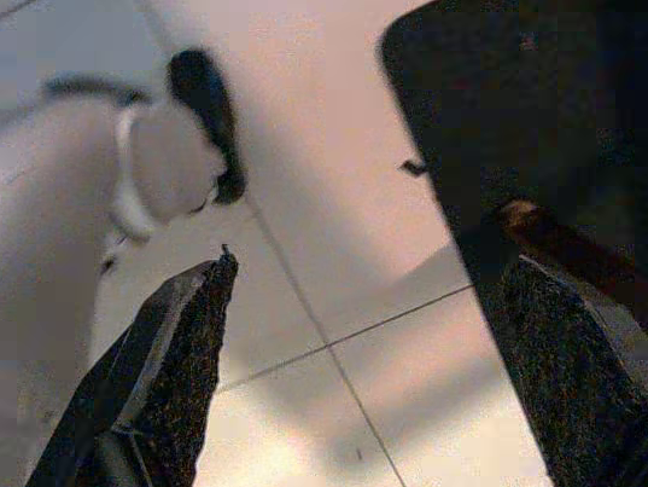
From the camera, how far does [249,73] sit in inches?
23.03

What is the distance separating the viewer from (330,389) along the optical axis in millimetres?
765

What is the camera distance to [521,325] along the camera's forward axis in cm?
10.3

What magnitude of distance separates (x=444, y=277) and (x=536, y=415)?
0.600 meters

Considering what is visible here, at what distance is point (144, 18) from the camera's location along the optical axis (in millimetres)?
562

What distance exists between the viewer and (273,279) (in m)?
0.682

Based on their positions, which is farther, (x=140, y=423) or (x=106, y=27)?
(x=106, y=27)

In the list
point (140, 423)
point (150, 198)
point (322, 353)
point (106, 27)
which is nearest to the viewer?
point (140, 423)

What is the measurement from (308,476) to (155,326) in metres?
0.810

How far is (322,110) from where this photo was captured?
0.602 meters

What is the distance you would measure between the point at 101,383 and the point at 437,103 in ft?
1.940

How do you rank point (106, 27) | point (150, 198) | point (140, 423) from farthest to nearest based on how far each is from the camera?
point (106, 27)
point (150, 198)
point (140, 423)

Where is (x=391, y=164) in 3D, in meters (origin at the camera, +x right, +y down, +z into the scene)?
(0.087, -0.102, 0.629)

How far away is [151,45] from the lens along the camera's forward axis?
0.569m

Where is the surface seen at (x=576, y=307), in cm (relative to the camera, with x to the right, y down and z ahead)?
(4.3, 1.1, 8.4)

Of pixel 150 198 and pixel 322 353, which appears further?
pixel 322 353

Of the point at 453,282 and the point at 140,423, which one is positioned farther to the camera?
the point at 453,282

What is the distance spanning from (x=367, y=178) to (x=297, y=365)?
0.310 m

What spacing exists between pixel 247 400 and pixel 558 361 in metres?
0.725

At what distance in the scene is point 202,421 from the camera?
0.305 feet

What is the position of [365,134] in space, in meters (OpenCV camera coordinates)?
(0.052, -0.138, 0.614)

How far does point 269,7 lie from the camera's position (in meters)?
0.565

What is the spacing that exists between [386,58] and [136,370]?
1.890ft
